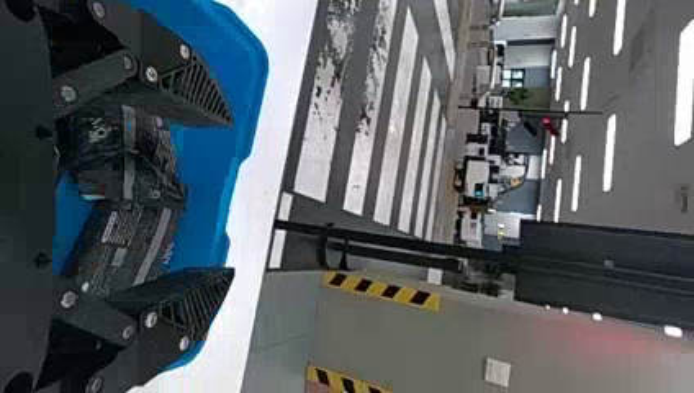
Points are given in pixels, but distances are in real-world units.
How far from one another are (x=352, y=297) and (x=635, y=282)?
5.008 ft

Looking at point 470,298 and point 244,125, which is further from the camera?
point 470,298

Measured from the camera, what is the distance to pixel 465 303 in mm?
2089

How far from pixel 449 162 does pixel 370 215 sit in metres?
4.238

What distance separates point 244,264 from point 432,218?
5945 mm

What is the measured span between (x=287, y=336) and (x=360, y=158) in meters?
1.438

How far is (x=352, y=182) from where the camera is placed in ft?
9.076

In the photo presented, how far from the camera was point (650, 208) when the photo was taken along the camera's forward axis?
405.7 centimetres

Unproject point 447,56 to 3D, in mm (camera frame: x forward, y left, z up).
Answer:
(5860, -1573, 2292)

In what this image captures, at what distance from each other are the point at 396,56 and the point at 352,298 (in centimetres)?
232.2

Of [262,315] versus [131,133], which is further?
[262,315]

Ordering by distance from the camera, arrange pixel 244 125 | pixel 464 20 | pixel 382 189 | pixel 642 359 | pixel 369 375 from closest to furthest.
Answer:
pixel 244 125 → pixel 642 359 → pixel 369 375 → pixel 382 189 → pixel 464 20

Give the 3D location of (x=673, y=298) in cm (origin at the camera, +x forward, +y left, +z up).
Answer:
(124.4, -113.1, -36.7)

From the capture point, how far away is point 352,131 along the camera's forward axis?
2.660 metres

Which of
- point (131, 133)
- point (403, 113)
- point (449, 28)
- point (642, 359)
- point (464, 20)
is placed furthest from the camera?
point (464, 20)

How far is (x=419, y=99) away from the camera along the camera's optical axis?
4.401m

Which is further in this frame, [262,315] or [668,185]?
[668,185]

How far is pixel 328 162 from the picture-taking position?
2341 millimetres

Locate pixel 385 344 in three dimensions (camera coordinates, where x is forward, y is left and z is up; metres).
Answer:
(2.196, -0.204, -0.929)

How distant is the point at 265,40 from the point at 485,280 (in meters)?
13.273

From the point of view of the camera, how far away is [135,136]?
0.912ft

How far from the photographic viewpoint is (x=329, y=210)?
2.457 meters

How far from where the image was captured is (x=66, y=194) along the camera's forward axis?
27.1 centimetres
